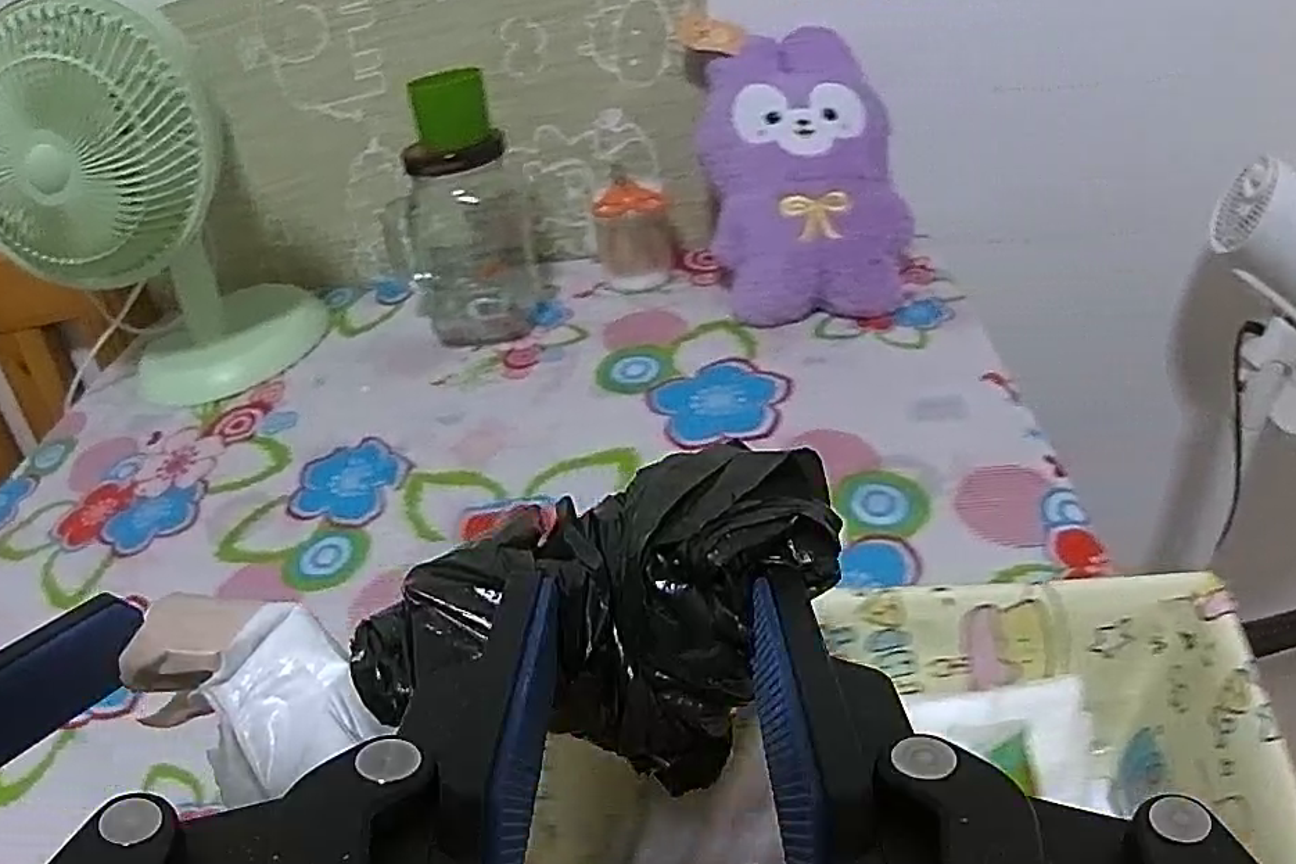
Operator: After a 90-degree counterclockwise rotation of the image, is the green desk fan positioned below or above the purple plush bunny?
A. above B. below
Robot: B.
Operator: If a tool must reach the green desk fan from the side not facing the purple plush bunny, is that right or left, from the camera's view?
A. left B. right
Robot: A.
